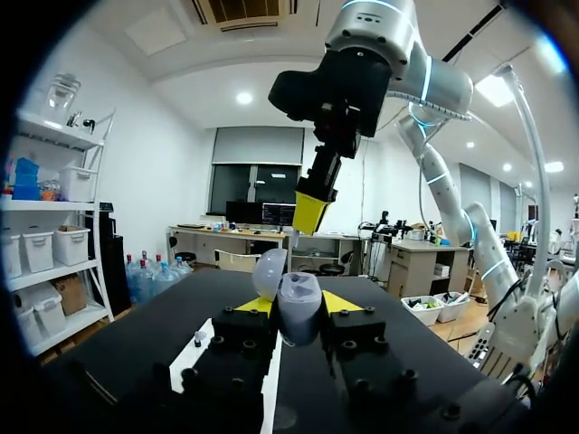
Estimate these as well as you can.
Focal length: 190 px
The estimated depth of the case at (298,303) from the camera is 0.3 ft.
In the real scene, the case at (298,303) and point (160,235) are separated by 9.0 ft, point to point.
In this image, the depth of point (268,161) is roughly 9.9 ft.
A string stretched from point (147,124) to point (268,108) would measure 5.4 ft.
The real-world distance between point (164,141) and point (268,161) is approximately 5.6 ft.
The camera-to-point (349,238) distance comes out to 8.2 ft.
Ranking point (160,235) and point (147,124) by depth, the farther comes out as point (160,235).
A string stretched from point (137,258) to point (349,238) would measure 9.0 ft.
